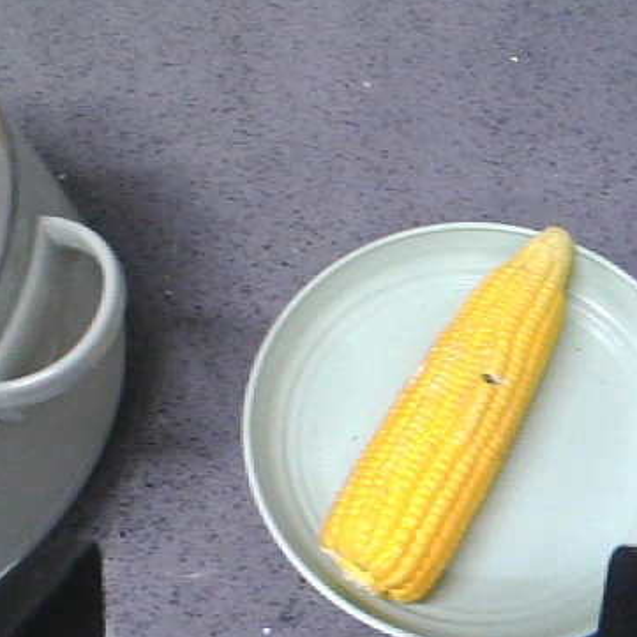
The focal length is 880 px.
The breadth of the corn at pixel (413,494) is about 46 mm.
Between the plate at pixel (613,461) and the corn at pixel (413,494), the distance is 97 mm.
